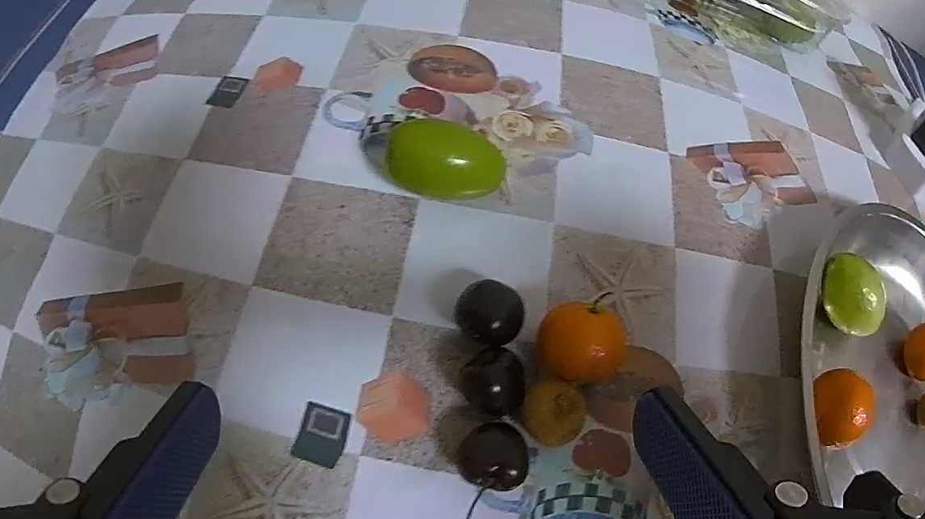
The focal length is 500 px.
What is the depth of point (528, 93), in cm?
27.8
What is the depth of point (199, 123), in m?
0.265
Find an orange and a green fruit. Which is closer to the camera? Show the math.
Orange: pixel (834, 410), depth ≈ 16.4 cm
Green fruit: pixel (434, 157), depth ≈ 22.0 cm
Depths: 16.4 < 22.0
Closer to the camera: orange
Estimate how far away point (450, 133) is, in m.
0.224
